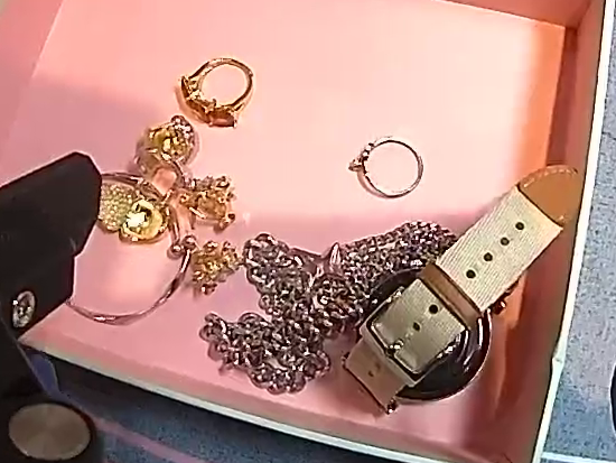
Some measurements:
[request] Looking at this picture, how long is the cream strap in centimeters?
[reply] 7.7 centimeters
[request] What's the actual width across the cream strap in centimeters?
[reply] 1.6 centimeters
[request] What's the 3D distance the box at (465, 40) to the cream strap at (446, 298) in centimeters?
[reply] 11.0 centimeters
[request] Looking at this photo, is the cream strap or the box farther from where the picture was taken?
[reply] the box
